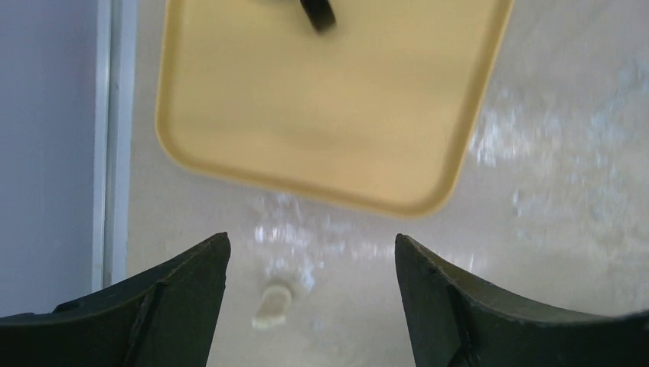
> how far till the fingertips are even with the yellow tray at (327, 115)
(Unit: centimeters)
approx. 11.6 cm
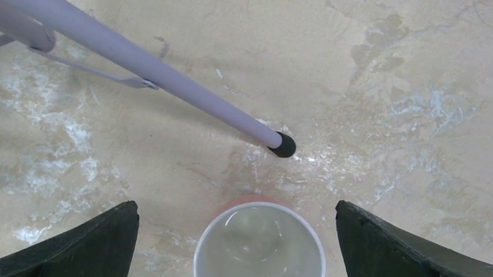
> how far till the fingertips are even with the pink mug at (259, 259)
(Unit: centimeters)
approx. 6.8 cm
